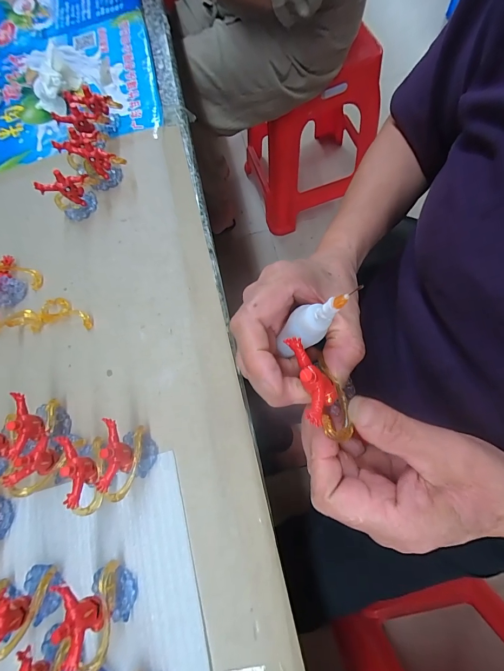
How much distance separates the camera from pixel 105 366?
11.76 inches

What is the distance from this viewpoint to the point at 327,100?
80.1 centimetres

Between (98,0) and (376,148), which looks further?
(98,0)

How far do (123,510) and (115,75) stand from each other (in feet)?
1.749

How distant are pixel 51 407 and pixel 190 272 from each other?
17.8 cm

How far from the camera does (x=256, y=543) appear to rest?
242mm

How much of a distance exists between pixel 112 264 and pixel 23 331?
0.363 feet

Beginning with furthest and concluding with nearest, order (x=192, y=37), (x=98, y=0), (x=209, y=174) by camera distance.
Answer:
(x=209, y=174), (x=192, y=37), (x=98, y=0)

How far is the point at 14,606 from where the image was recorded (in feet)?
0.693

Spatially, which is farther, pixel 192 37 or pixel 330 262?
pixel 192 37

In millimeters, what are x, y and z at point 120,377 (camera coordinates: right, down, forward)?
(-123, 40, 294)

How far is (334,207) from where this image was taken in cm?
112.6

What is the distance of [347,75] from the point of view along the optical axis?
2.493 feet

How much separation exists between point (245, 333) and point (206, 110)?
767mm

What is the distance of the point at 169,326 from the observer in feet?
0.998

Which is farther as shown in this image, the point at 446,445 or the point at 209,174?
the point at 209,174

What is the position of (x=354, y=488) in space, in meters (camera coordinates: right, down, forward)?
(0.053, 0.079, 0.163)

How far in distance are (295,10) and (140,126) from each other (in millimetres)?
369

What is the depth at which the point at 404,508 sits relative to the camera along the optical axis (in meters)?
0.152

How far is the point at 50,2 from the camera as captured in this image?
503 millimetres

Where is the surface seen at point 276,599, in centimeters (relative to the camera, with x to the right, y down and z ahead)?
(1.8, 19.3, 23.0)

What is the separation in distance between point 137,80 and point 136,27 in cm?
10.7

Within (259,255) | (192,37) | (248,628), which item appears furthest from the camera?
(259,255)
